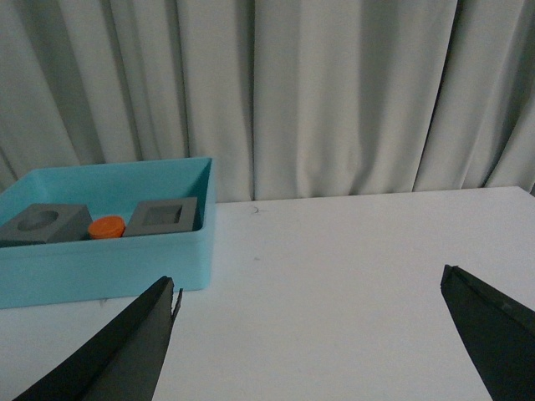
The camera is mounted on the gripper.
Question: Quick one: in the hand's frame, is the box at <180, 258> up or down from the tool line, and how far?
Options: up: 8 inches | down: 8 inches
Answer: down: 8 inches

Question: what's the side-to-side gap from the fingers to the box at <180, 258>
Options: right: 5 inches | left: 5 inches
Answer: left: 5 inches

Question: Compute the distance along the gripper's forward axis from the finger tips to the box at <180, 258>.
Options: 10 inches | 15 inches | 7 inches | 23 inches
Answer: 10 inches

